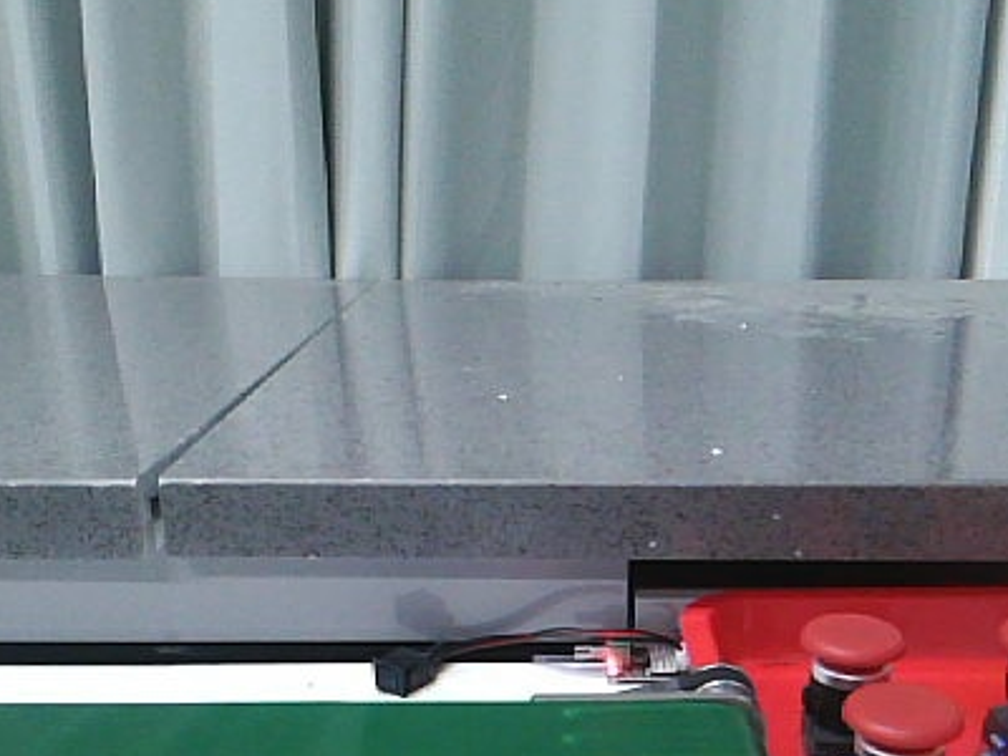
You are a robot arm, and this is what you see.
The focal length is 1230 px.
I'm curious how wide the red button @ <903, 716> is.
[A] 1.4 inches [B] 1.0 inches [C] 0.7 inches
[A] 1.4 inches
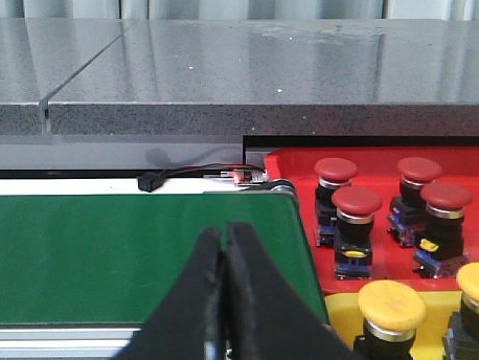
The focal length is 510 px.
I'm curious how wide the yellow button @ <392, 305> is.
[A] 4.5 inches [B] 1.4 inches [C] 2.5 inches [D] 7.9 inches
[B] 1.4 inches
